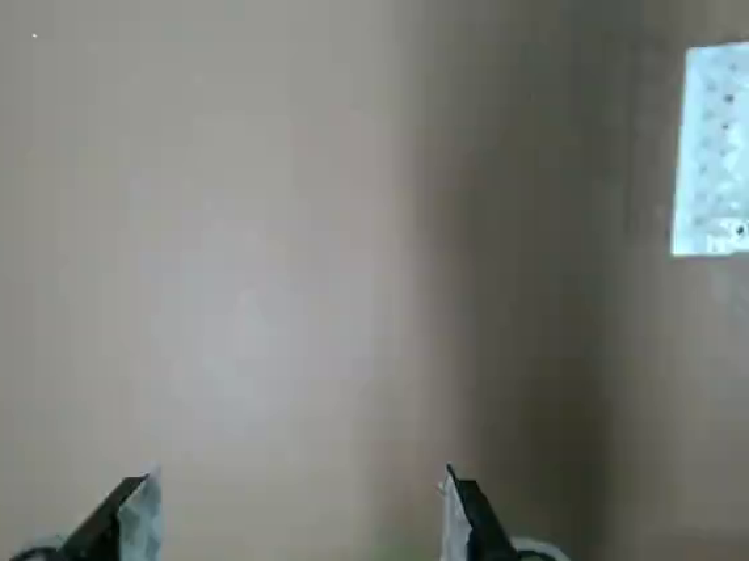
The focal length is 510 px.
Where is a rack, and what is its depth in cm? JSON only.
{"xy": [712, 151], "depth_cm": 55.3}
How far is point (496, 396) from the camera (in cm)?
62.8
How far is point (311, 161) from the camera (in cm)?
56.9
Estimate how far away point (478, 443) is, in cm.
64.2
